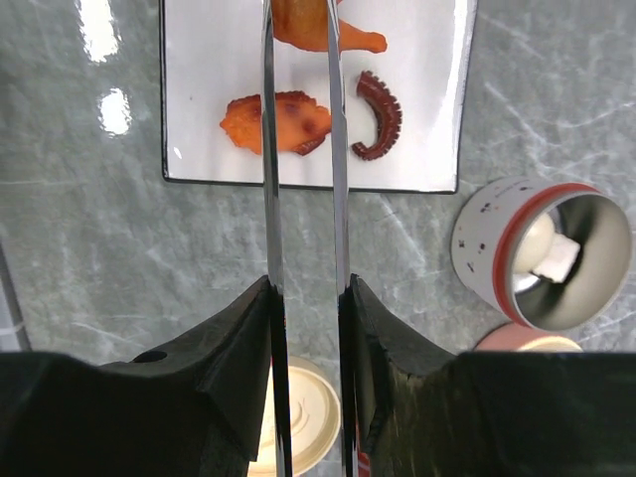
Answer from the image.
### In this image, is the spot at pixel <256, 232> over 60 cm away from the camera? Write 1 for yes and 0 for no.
0

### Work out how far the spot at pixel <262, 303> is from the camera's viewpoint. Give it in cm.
11.6 cm

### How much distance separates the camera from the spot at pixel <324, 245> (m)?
0.317 m

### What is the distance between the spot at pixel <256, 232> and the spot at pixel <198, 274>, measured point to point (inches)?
2.2 in

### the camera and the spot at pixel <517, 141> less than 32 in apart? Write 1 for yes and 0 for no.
1

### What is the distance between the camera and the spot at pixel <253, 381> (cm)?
10.3 cm

